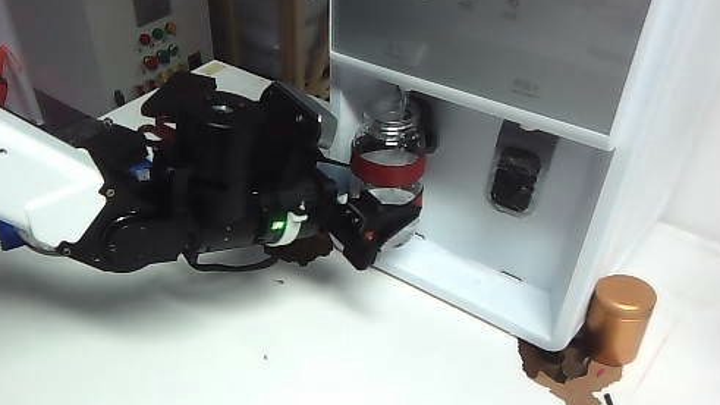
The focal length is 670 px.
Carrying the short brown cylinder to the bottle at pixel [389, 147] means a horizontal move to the left in the frame.
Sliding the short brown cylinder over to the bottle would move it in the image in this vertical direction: up.
